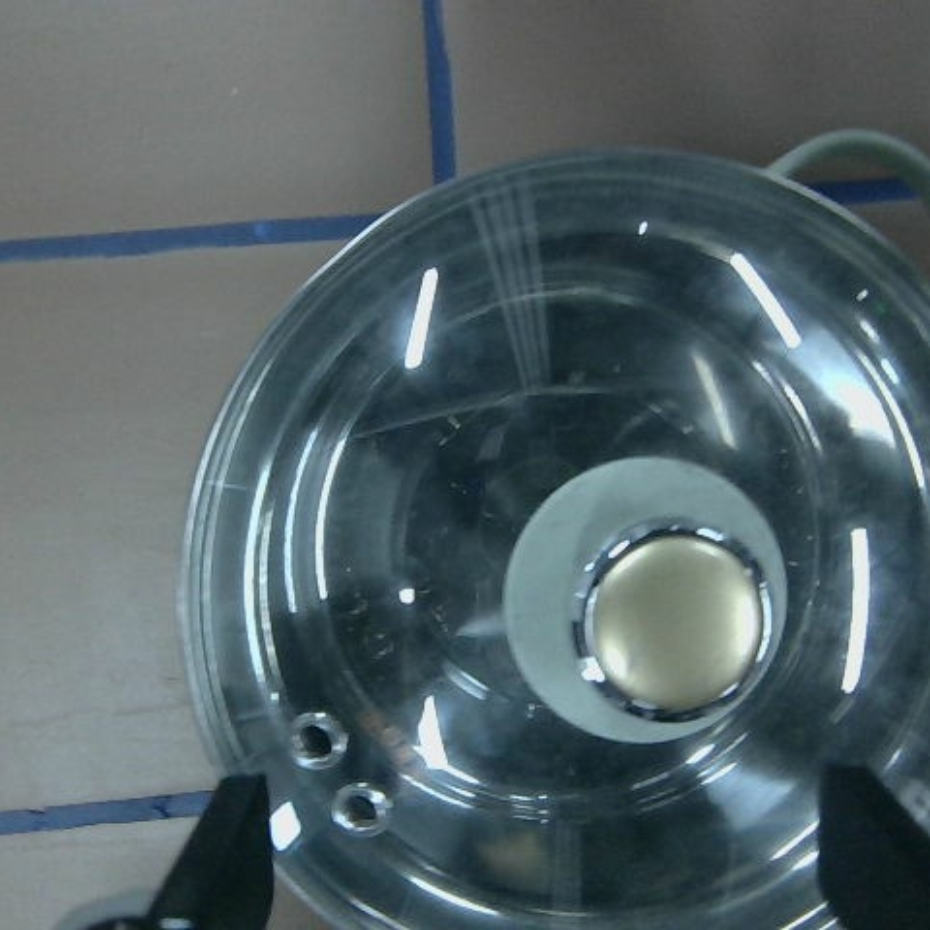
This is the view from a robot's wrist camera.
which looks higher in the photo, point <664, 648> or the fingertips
point <664, 648>
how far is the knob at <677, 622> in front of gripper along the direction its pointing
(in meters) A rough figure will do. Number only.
0.03
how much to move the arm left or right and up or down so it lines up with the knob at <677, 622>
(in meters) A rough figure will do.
right by 0.03, then up by 0.02
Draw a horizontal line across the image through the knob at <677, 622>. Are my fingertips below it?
yes
